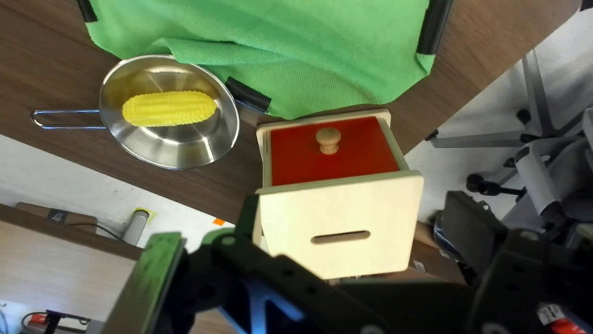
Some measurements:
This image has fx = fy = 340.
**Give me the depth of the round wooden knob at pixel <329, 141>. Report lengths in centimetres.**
about 33cm

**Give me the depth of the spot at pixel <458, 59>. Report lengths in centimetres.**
about 34cm

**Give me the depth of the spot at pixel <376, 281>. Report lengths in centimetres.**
about 10cm

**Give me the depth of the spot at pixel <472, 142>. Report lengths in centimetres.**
about 125cm

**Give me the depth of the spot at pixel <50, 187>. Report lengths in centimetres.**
about 142cm

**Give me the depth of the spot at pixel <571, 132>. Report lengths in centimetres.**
about 103cm

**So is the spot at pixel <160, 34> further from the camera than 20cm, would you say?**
yep

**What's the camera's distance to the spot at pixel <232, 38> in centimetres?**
about 30cm

